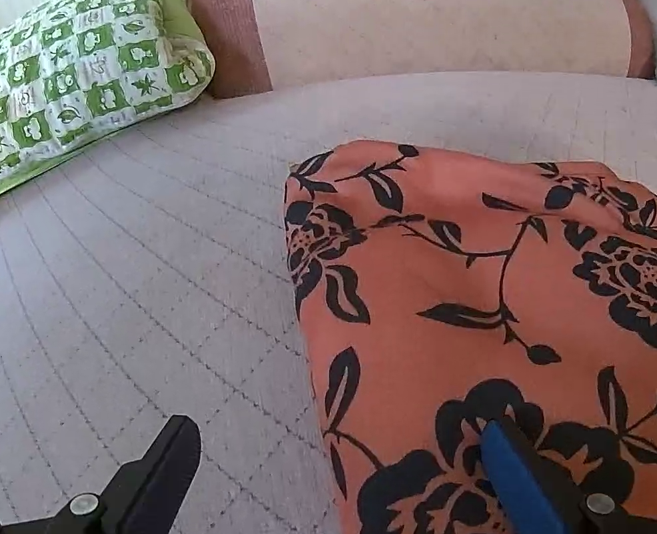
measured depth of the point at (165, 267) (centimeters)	26
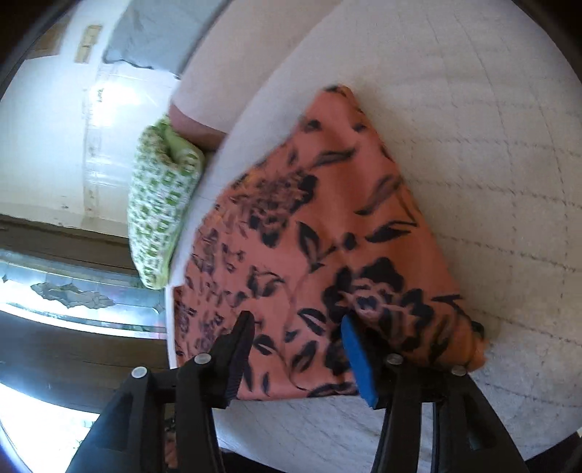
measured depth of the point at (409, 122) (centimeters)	11
